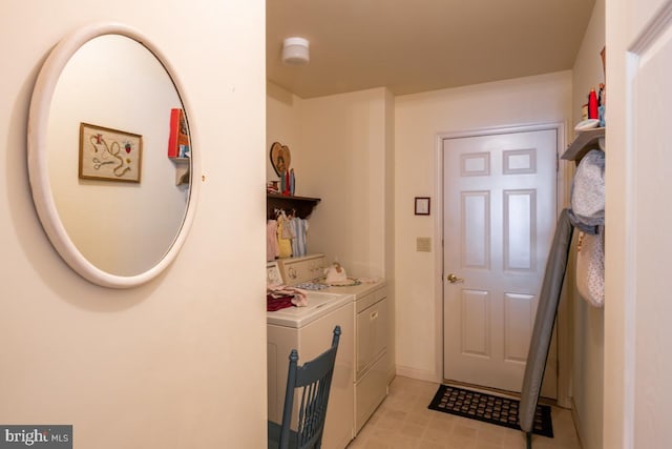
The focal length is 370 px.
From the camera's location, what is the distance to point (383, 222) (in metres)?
3.06

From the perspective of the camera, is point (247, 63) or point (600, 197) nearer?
point (247, 63)

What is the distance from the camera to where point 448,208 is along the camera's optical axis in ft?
10.2

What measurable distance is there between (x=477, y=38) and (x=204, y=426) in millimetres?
2421

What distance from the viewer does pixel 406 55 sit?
2.47 meters

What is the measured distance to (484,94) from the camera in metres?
2.97

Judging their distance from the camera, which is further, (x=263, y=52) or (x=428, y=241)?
(x=428, y=241)

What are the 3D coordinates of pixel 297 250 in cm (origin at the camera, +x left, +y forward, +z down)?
(32, 307, 22)

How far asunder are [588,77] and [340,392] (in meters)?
2.28

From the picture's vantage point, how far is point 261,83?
4.21ft

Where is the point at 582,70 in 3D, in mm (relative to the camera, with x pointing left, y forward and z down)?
(-1514, 2275, -943)

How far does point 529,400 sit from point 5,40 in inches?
105

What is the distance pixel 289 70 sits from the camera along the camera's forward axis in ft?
8.91

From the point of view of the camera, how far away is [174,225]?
3.12 feet

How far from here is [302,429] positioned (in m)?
1.41

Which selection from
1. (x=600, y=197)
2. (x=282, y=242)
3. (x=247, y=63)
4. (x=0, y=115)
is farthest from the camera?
(x=282, y=242)

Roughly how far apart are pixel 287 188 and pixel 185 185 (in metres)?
2.02

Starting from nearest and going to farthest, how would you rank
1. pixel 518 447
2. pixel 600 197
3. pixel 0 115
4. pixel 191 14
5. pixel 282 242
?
1. pixel 0 115
2. pixel 191 14
3. pixel 600 197
4. pixel 518 447
5. pixel 282 242

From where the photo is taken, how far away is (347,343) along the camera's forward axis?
7.44 feet

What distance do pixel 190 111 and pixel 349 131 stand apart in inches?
90.4

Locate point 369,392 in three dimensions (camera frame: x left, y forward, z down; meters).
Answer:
(-0.23, 2.58, 1.17)

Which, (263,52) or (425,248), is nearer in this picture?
(263,52)

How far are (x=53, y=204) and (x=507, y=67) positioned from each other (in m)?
2.87
